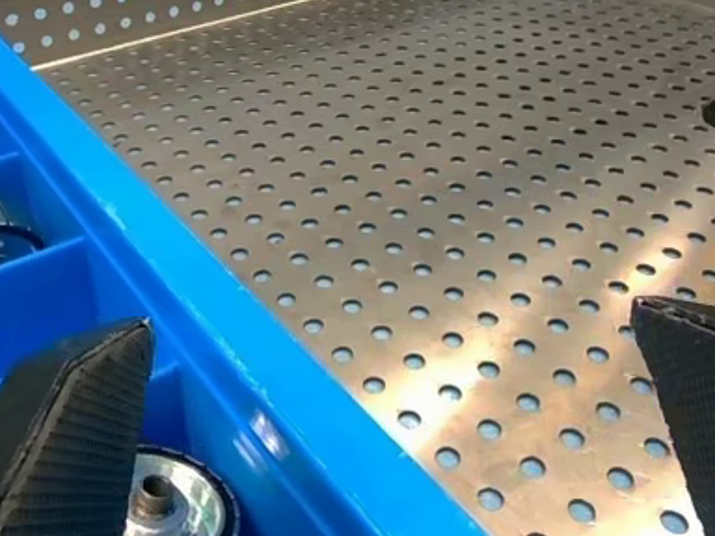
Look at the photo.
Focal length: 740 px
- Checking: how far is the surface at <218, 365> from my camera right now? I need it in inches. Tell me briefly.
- Measured from the camera, the surface at <218, 365> is 5.2in away.
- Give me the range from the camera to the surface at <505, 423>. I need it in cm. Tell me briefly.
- The surface at <505, 423> lies at roughly 19.5cm from the camera.
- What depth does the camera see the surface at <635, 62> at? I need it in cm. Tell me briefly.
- The surface at <635, 62> sits 38.2cm from the camera.
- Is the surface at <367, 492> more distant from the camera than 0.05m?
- Yes
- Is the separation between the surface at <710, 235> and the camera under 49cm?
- Yes
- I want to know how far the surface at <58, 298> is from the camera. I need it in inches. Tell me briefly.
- The surface at <58, 298> has a depth from the camera of 7.3in.
